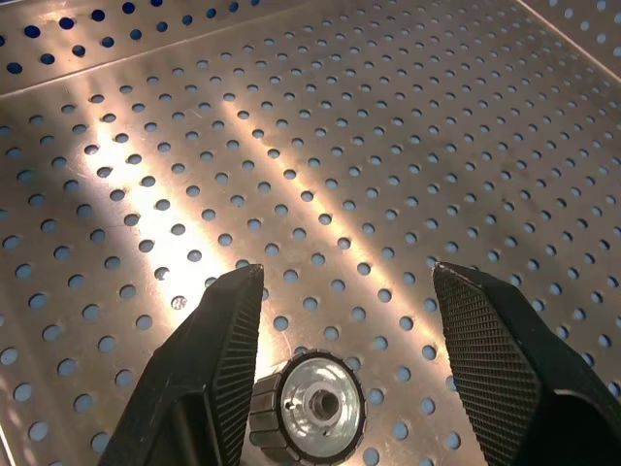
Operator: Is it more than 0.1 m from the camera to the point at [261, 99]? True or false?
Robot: true
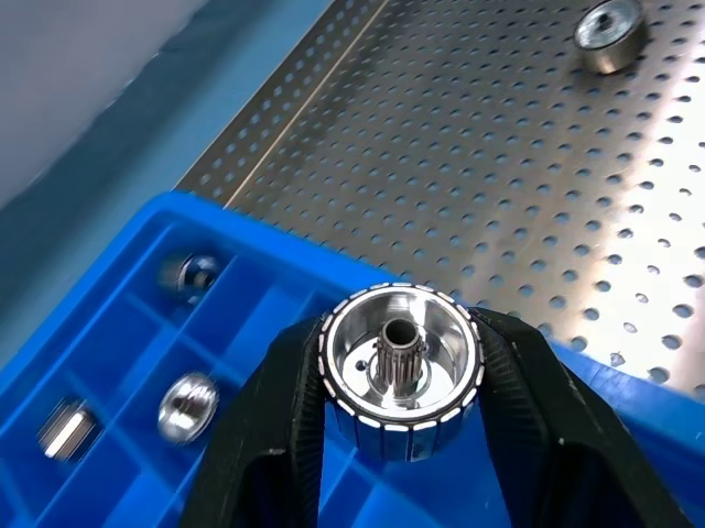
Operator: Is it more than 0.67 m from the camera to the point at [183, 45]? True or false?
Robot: false
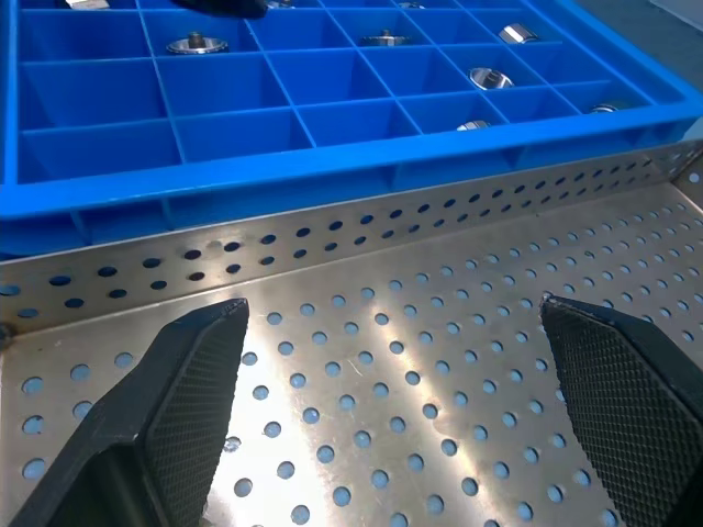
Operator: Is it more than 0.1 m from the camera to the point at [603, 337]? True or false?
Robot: false
